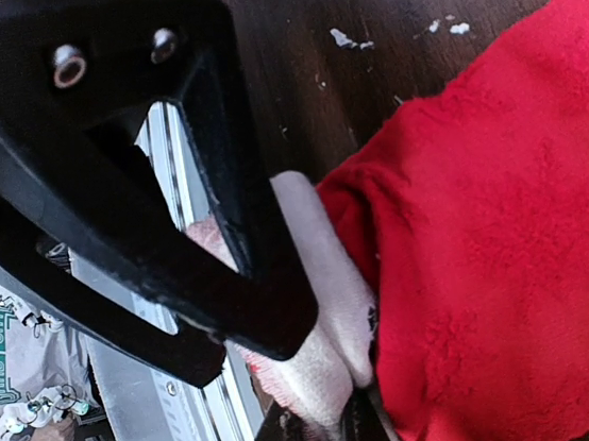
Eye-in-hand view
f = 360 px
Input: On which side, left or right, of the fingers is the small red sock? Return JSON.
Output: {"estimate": "right"}
